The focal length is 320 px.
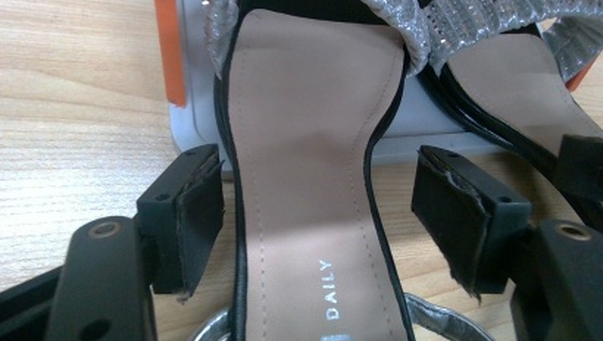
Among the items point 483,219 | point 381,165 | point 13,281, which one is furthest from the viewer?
point 381,165

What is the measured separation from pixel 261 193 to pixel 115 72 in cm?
9.2

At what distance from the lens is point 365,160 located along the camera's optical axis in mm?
103

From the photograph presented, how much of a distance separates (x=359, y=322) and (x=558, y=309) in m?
0.04

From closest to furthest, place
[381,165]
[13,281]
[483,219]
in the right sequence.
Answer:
[483,219]
[13,281]
[381,165]

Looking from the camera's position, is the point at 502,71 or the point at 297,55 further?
the point at 502,71

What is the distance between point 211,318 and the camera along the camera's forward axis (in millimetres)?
116

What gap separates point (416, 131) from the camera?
16.4cm

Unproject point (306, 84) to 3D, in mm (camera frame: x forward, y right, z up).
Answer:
(114, 2, 31)

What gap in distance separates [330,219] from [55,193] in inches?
4.03

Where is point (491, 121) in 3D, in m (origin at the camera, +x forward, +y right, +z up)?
(0.157, 0.093, 0.024)

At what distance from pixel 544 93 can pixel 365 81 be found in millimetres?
116

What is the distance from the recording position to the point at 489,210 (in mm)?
73

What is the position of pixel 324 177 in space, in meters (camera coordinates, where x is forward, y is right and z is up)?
(0.104, 0.007, -0.002)

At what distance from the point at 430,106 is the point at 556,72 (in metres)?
0.08

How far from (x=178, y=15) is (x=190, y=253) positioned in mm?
84

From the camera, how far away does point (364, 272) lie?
3.66 inches

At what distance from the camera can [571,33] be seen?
0.18 meters

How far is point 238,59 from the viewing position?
0.11 metres

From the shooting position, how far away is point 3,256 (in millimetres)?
106

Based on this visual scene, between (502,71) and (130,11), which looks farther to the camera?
(502,71)

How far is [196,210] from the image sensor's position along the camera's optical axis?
80mm

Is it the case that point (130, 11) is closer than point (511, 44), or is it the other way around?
point (130, 11)
